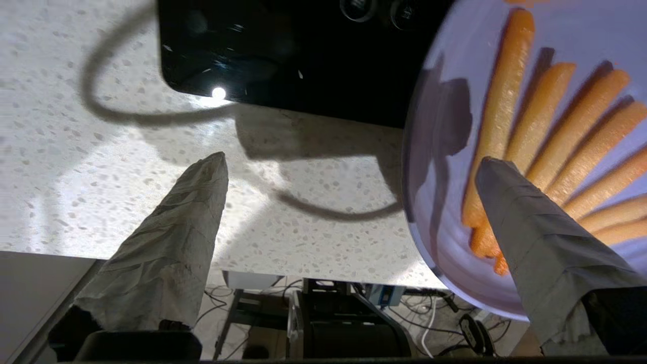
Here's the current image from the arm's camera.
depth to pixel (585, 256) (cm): 8
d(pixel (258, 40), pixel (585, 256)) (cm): 12
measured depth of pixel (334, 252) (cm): 19
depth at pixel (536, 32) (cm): 12
